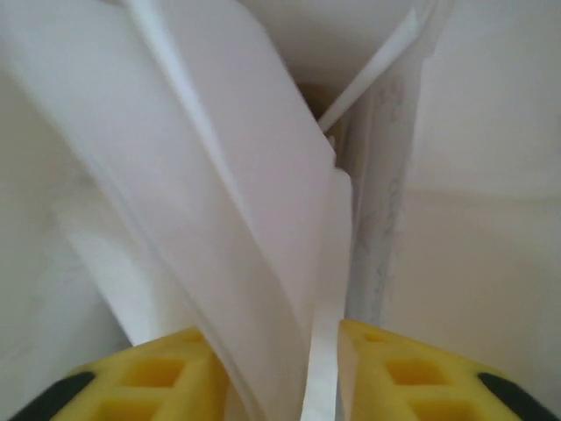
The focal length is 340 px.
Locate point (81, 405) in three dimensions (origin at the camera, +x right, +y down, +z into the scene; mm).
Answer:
(-33, 32, 54)

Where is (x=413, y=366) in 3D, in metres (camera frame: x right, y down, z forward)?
(0.027, 0.033, 0.071)

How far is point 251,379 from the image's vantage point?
0.241ft

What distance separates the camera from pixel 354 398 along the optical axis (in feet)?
0.251

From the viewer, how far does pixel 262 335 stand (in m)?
0.077

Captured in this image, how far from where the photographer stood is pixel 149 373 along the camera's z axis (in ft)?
0.233

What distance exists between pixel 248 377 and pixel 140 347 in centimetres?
2.4

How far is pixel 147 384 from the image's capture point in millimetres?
71

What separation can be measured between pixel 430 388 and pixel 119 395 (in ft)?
0.176

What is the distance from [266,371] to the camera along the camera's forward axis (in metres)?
0.077

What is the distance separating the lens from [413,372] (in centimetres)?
7.1

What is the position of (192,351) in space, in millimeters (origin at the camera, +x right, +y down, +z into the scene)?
(-19, 30, 72)

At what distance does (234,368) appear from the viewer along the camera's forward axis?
7.3 cm

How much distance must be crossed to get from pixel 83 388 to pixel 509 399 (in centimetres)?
7.2

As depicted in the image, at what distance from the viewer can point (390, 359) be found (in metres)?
0.070
